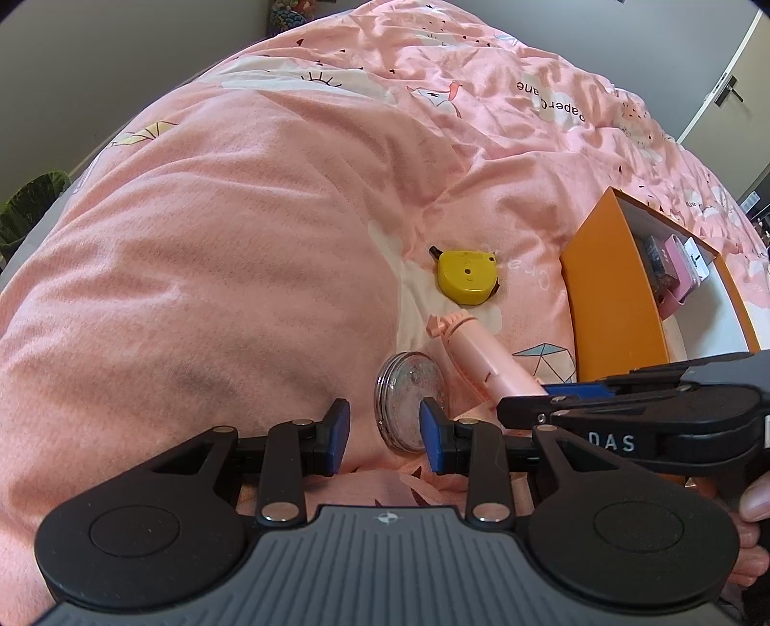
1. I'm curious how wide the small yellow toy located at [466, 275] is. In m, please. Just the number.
0.054
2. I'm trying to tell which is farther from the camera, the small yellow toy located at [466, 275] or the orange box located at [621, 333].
small yellow toy
